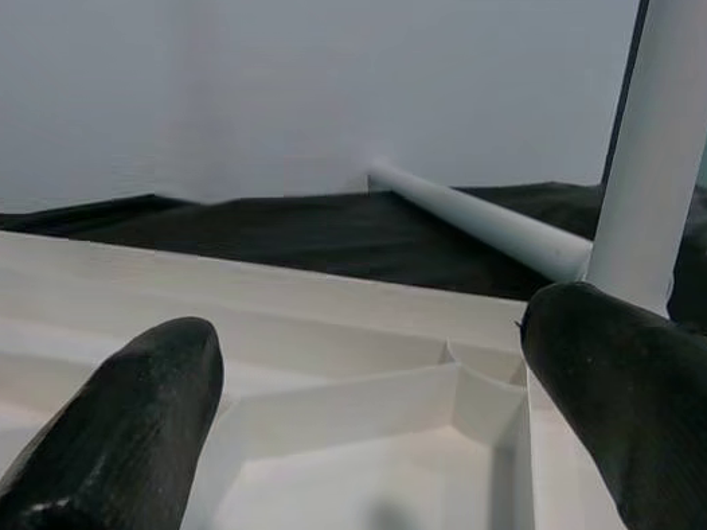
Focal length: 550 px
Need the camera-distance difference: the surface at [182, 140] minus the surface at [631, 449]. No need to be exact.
About 546 millimetres further away.
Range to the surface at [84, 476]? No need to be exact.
Maybe 57 millimetres.
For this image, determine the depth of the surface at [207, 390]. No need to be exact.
Estimated at 93 millimetres.
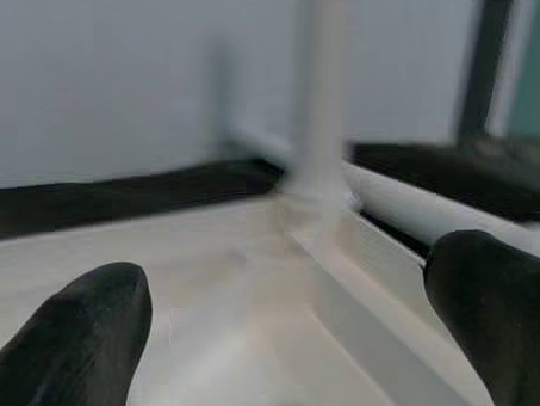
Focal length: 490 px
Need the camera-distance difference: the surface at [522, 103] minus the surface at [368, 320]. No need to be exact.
About 558 millimetres further away.
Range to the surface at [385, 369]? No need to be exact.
Maybe 230 millimetres.
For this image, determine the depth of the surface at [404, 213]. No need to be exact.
Estimated at 380 millimetres.
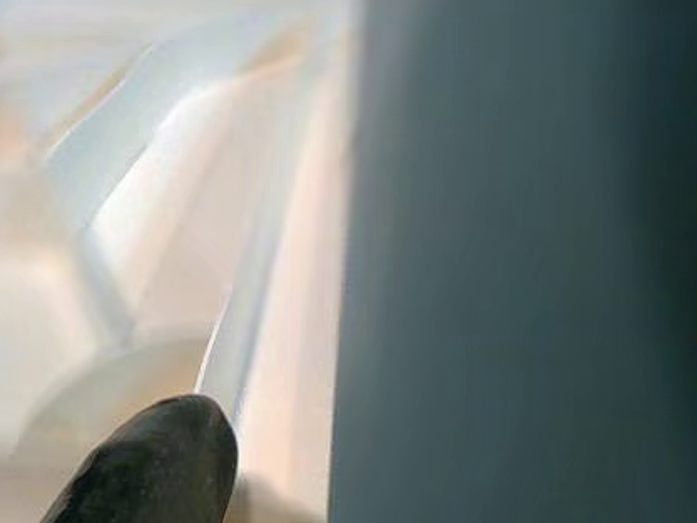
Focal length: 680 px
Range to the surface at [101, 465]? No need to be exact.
Maybe 74 millimetres.
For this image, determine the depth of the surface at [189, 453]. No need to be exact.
Estimated at 75 millimetres.
